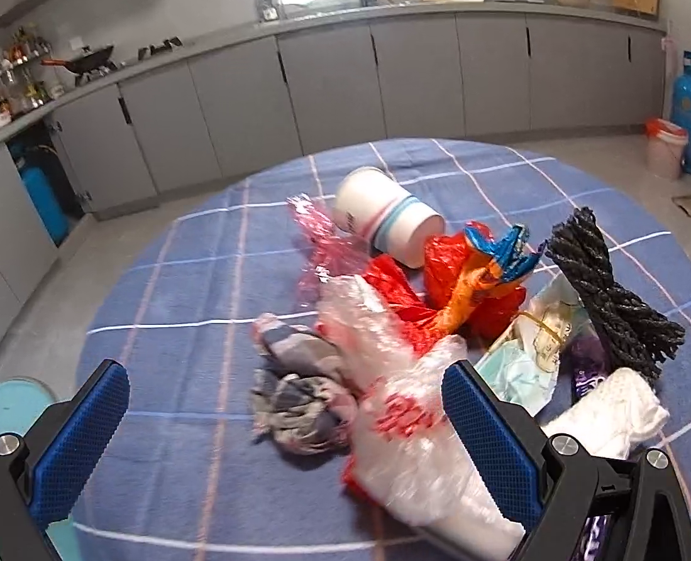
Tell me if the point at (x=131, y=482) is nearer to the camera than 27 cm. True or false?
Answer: True
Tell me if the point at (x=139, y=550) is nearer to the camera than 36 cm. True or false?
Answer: True
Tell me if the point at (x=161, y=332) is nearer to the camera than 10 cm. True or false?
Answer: False
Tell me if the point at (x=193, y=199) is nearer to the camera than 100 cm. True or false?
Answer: False
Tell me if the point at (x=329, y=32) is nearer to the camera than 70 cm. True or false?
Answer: False
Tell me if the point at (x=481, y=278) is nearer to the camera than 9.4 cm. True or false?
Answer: False
